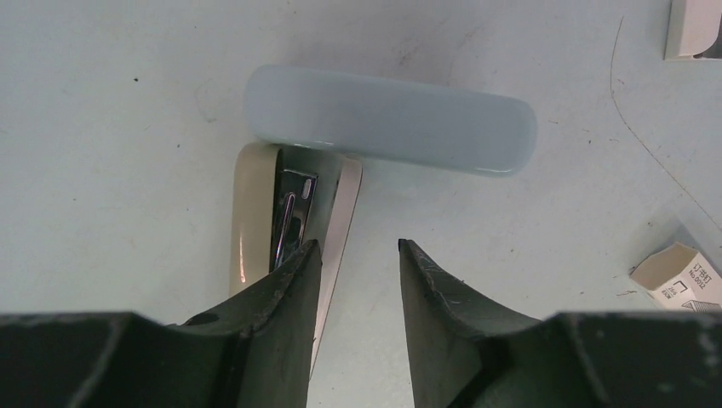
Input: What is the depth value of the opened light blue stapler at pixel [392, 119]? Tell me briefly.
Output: Maybe 12.4 centimetres.
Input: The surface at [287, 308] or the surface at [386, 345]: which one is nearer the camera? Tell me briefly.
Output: The surface at [287, 308], by the look of it.
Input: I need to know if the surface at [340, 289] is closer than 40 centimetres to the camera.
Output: Yes
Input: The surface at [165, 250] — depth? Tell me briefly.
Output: About 17.0 centimetres from the camera.
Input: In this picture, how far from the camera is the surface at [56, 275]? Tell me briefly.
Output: Roughly 16.7 centimetres.
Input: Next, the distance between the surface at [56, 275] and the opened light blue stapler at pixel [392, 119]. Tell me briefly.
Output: Around 16.9 centimetres, point to point.
